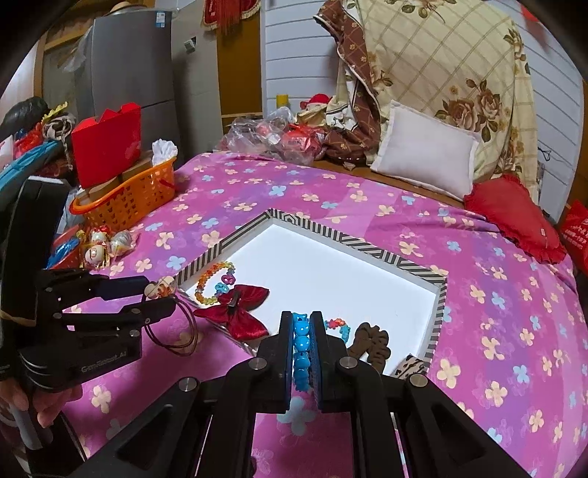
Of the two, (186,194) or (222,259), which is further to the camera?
(186,194)

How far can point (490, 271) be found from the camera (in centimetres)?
33.8

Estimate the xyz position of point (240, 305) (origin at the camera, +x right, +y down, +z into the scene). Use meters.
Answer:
(-0.069, 0.056, 0.276)

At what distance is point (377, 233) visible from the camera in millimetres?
413

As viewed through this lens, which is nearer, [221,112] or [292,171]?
[292,171]

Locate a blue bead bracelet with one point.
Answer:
(300, 353)

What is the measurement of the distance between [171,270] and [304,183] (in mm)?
410

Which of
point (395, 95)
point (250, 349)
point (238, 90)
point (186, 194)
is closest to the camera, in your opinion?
point (250, 349)

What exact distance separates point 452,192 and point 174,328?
0.891m

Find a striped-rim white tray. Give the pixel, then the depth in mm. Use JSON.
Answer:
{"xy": [437, 294], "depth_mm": 290}

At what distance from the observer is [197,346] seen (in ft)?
0.820

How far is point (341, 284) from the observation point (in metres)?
0.323

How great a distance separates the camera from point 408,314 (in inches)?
10.98

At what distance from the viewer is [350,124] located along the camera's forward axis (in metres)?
0.784

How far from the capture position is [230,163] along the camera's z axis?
2.446 ft

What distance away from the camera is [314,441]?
0.171 metres

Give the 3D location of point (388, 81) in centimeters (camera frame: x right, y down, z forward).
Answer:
(39.4, -76.0, 67.4)

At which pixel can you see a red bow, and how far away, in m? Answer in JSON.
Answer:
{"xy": [239, 309], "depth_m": 0.251}

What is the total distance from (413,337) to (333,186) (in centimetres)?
44.5

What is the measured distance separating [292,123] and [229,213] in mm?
645
